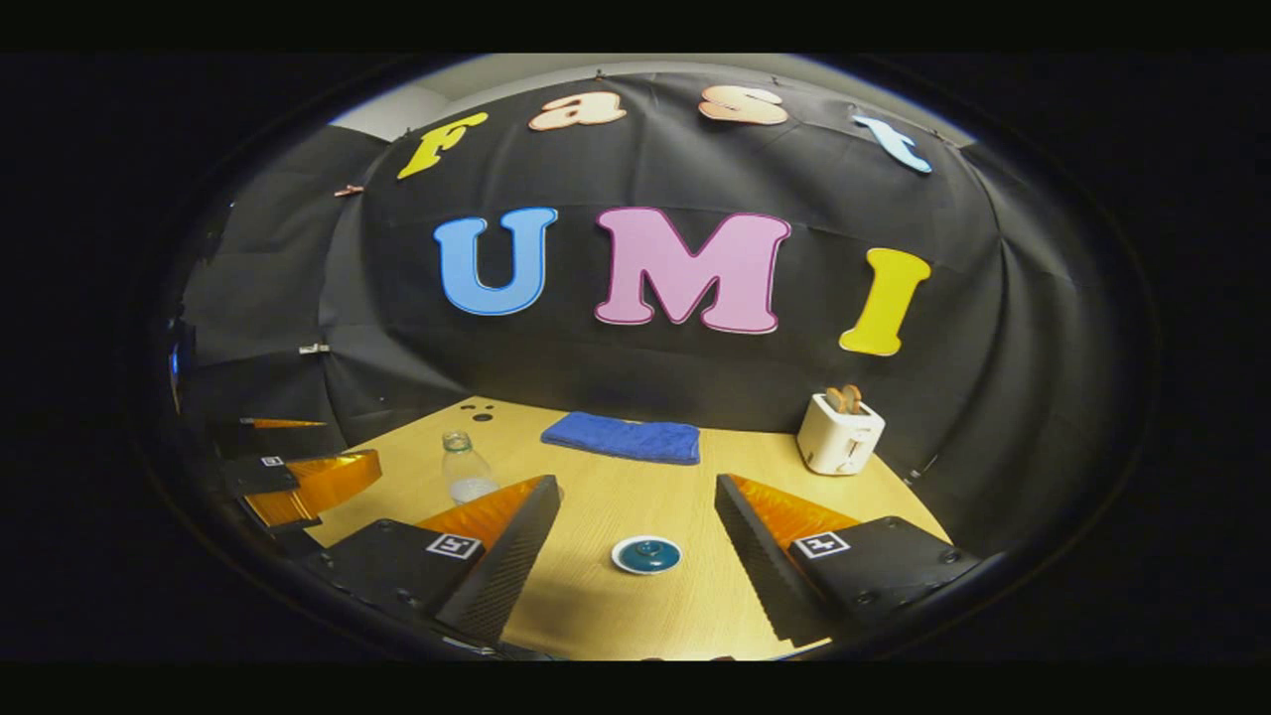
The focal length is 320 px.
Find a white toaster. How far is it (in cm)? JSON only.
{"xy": [840, 433], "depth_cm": 52.1}
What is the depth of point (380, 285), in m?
0.70
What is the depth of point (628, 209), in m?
0.57
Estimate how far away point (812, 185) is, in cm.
48.1
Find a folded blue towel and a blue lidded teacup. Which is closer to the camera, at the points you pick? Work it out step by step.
Folded blue towel: at (623, 438), depth ≈ 72.7 cm
Blue lidded teacup: at (646, 555), depth ≈ 35.0 cm
Compare the depths: 35.0 < 72.7
Answer: blue lidded teacup
